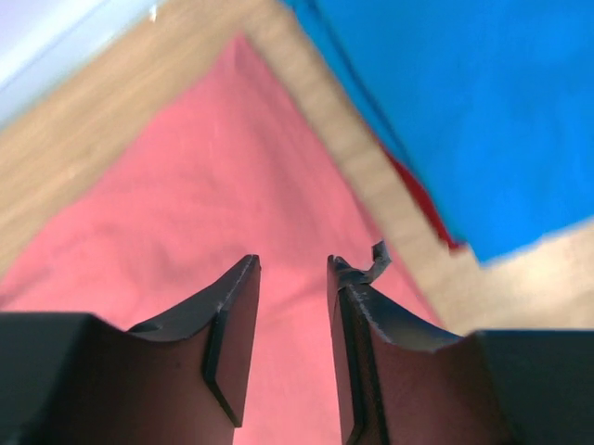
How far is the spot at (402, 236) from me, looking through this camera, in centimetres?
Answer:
22.4 cm.
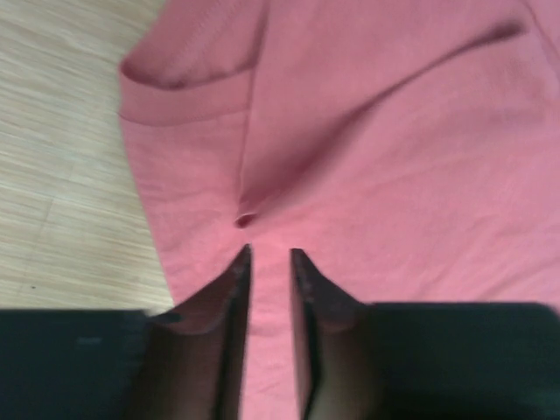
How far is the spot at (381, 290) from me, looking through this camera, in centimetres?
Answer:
25.9 cm.
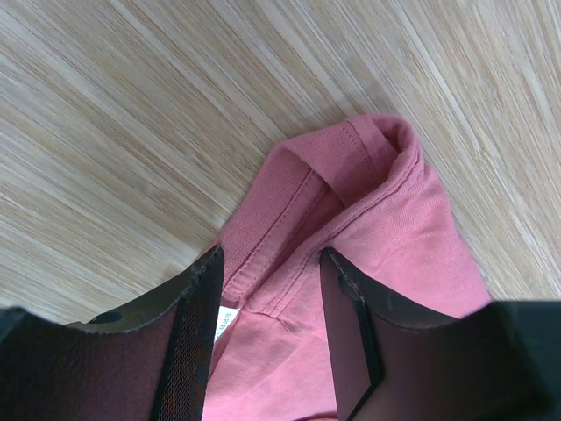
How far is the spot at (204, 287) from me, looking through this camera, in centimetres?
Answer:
11.1 cm.
